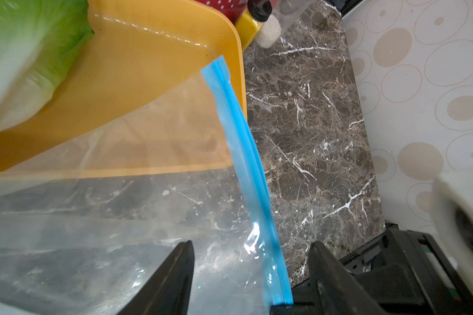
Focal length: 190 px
Query: If we want the small yellow bottle near (256, 14) and the cabbage less likely to touch, which way should the small yellow bottle near (256, 14) be nudged sideways in the picture, left or right?
Result: right
Query: Suppose this picture is shown in a mirrored, selfie-style preview. Does the cabbage appear on the left or right side of the small yellow bottle near (256, 14)?
Result: right
Query: Comparing closeness to the camera, which of these claims is a mistake: the cabbage is nearer or the small yellow bottle near (256, 14) is nearer?
Result: the small yellow bottle is nearer
